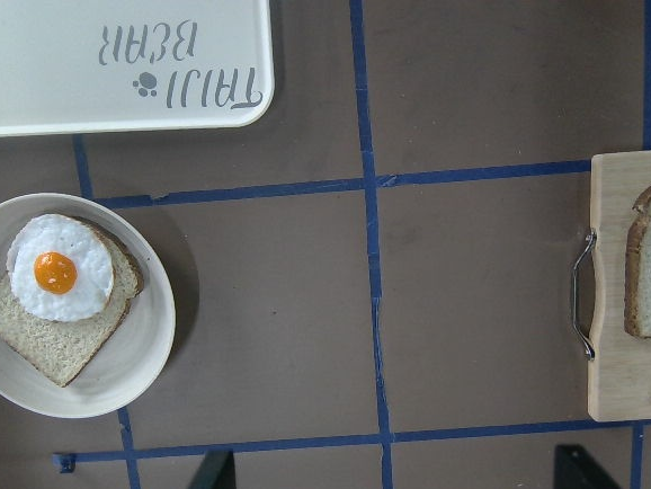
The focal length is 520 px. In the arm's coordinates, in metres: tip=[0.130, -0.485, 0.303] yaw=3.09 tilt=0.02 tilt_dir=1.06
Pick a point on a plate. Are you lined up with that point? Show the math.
Plate: pixel (131, 359)
Where the gripper would land: (370, 289)
Offset right in the image: about -0.218 m
Offset up in the image: about -0.060 m
Image right, in the arm's axes = (cos(yaw), sin(yaw)) = (cos(3.09), sin(3.09)) = (-0.999, 0.052)
Image up, in the arm's axes = (-sin(yaw), cos(yaw)) = (-0.052, -0.999)
Move = offset right * image right + offset up * image up = -0.218 * (-0.999, 0.052) + (-0.060) * (-0.052, -0.999) = (0.221, 0.049) m
Goal = tip + move = (0.130, -0.485) + (0.221, 0.049) = (0.351, -0.436) m
Distance to move = sqrt(0.221^2 + 0.049^2) = 0.226 m
Lined up (within 0.02 m)? 0.226 >= 0.02, so no
